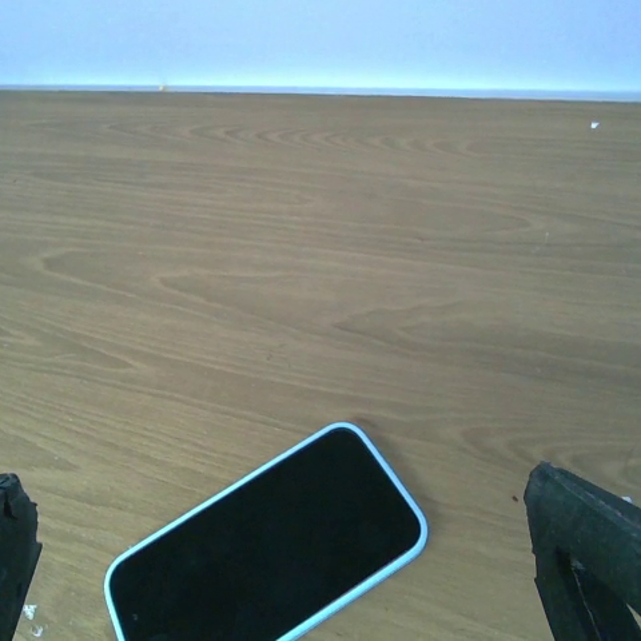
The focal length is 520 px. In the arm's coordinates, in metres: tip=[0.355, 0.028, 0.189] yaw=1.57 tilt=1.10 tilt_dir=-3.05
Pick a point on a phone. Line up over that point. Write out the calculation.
Phone: at (317, 526)
Where the gripper would land: (352, 621)
Error right in the picture ≈ -0.012 m
Error up in the picture ≈ 0.039 m
Picture right, in the arm's axes = (cos(yaw), sin(yaw)) = (cos(1.57), sin(1.57)) = (0.001, 1.000)
Picture up, in the arm's axes = (-sin(yaw), cos(yaw)) = (-1.000, 0.001)
Move = error right × picture right + error up × picture up = -0.012 × (0.001, 1.000) + 0.039 × (-1.000, 0.001) = (-0.039, -0.012) m
New position = tip + move = (0.355, 0.028) + (-0.039, -0.012) = (0.316, 0.016) m
Length of the move = √((-0.039)² + (-0.012)²) = 0.041 m
Lined up to begin with (within 0.02 m)? 0.041 ≥ 0.02, so no
